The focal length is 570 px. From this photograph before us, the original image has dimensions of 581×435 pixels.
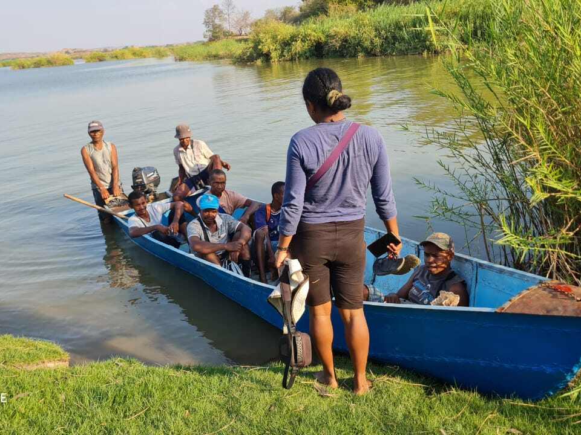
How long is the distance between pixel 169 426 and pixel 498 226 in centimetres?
282

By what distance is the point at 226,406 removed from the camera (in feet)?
12.3

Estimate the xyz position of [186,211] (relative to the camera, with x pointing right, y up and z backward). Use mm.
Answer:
(-1577, 96, -8584)

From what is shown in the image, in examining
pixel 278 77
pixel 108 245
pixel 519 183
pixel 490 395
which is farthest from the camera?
pixel 278 77

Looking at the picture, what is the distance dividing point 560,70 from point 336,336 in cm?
264

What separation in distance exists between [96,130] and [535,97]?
687 centimetres

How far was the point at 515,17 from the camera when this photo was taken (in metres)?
4.20

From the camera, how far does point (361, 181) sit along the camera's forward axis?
337 cm

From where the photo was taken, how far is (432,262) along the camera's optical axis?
449 cm

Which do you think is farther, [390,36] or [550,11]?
[390,36]

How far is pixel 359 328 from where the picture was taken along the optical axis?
11.8 ft

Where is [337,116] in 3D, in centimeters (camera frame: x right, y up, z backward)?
(27, 58, -327)

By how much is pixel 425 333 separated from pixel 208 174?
18.7 ft

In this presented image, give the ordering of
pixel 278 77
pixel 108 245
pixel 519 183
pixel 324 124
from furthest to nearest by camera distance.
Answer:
pixel 278 77 > pixel 108 245 > pixel 519 183 > pixel 324 124

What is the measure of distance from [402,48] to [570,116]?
26938 mm

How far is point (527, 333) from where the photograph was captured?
342 centimetres

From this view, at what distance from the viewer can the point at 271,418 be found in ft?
11.6

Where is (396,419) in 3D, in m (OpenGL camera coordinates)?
(0.63, -1.22, -3.42)

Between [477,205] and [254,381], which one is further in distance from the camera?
[477,205]

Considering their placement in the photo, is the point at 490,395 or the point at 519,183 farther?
the point at 519,183

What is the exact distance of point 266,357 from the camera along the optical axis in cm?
545

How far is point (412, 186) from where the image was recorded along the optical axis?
31.8ft

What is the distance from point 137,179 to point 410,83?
1242 cm
